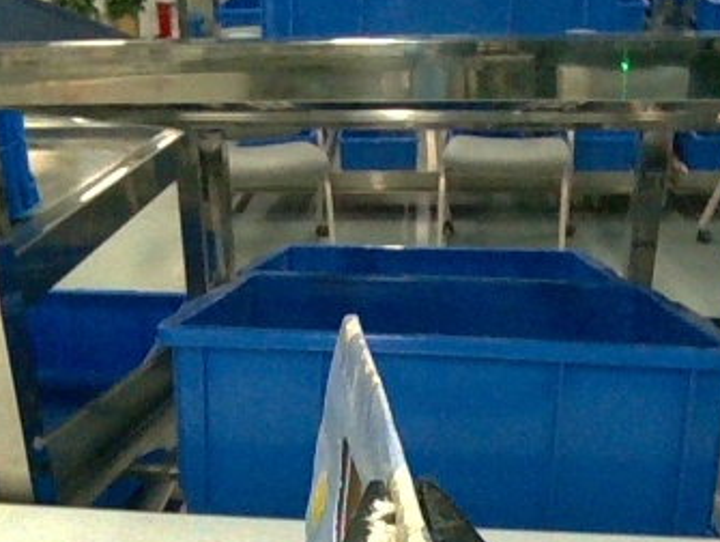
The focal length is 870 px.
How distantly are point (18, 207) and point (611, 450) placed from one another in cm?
65.2

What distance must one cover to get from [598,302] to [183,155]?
0.654 metres

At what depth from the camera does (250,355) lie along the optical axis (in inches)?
28.19

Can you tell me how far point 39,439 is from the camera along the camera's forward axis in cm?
70.5

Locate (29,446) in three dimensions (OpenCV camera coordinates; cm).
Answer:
(-26.9, 14.3, 68.2)

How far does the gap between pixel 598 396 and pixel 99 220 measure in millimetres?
595

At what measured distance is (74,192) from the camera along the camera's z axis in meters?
0.999

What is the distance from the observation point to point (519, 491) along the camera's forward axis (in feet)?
2.343

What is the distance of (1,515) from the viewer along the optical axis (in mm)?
663

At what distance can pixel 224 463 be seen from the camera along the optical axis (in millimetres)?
738

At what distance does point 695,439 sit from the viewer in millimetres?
695

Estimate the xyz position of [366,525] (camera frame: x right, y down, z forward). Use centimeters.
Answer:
(0.1, 2.6, 8.5)

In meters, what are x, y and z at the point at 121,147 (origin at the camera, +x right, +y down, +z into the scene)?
(-0.339, -0.175, 1.224)

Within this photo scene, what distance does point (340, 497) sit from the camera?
14.4 centimetres

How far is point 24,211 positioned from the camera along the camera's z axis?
3.051 feet
